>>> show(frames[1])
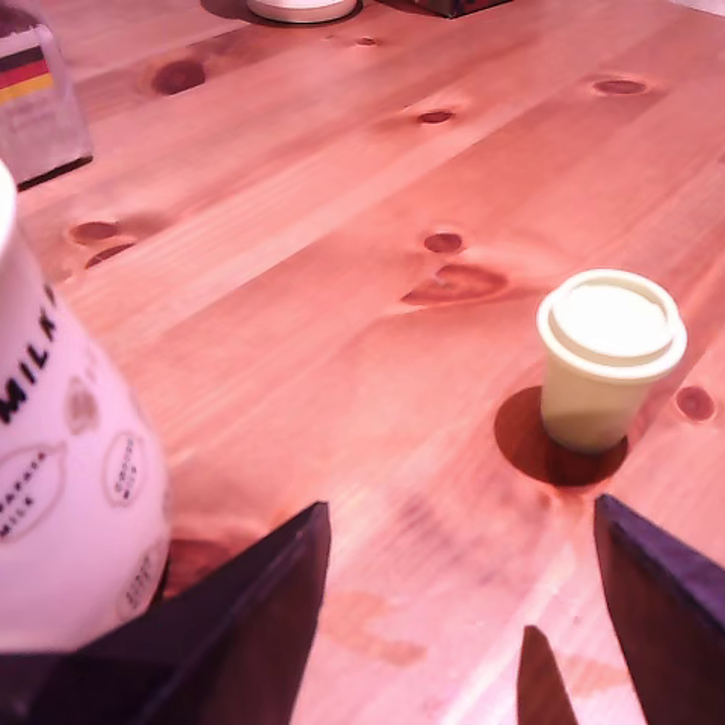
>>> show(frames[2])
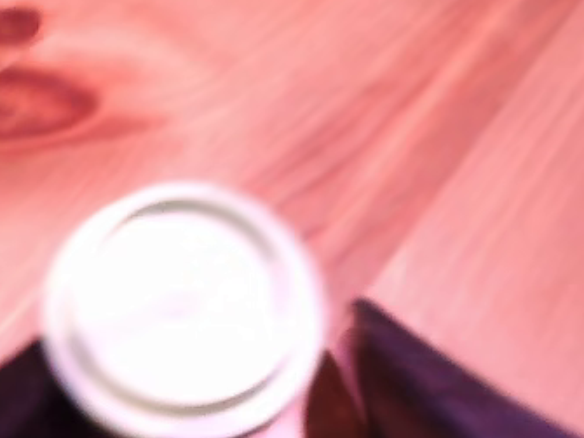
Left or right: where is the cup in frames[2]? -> left
